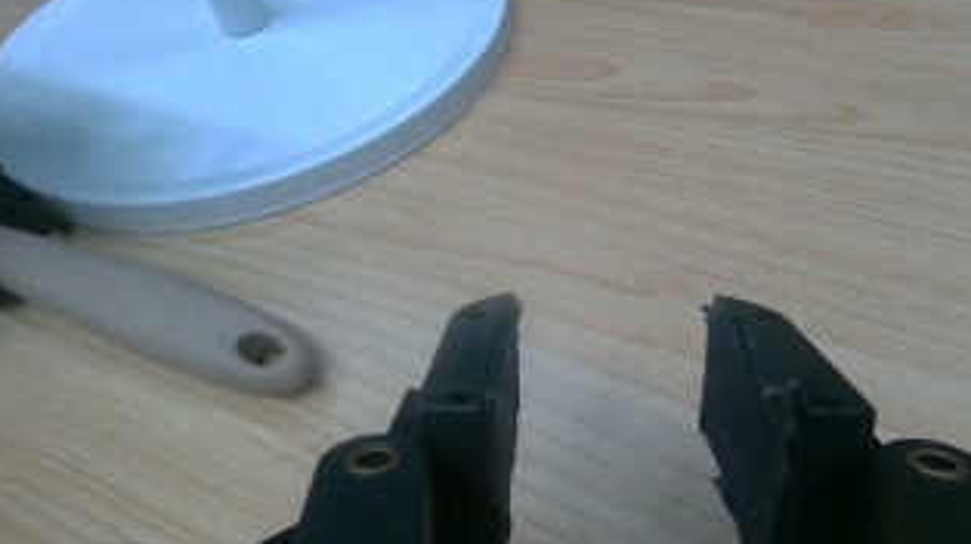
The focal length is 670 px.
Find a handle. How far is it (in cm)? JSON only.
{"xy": [199, 332], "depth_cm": 16.8}
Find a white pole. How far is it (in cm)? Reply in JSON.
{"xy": [239, 23], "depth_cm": 26.0}
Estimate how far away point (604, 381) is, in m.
0.17
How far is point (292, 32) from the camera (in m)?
0.26
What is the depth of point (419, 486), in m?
0.07
